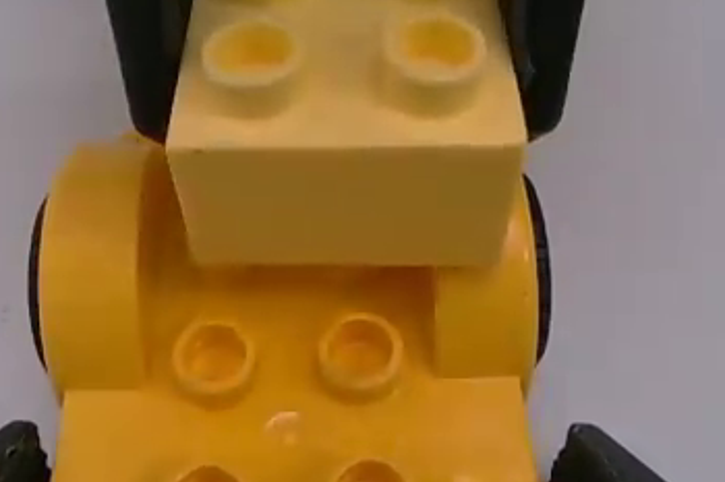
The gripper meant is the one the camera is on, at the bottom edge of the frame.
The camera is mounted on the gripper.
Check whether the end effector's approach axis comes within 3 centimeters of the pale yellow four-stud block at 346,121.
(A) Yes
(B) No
B
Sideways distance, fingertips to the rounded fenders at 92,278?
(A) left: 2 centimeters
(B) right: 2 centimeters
A
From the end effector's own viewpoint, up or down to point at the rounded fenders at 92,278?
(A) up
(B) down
A
